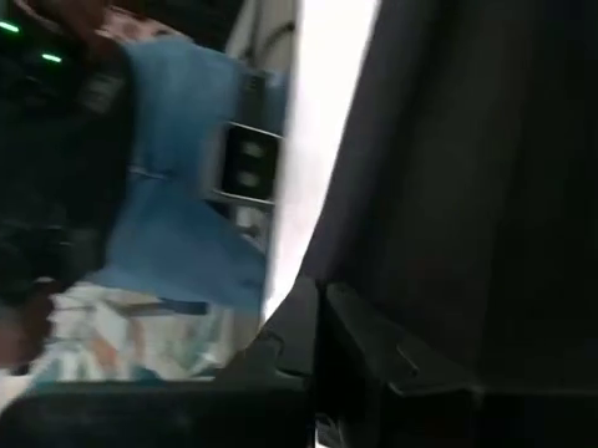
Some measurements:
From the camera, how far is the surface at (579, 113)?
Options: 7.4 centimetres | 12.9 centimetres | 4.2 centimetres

12.9 centimetres

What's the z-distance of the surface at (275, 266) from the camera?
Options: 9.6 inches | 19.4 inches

9.6 inches

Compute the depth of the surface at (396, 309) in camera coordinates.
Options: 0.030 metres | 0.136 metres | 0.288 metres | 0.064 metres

0.136 metres

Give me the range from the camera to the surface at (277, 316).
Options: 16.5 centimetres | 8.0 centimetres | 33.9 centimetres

8.0 centimetres

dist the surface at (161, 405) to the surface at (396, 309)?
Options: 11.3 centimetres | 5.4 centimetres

11.3 centimetres

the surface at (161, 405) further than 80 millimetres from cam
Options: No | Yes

No

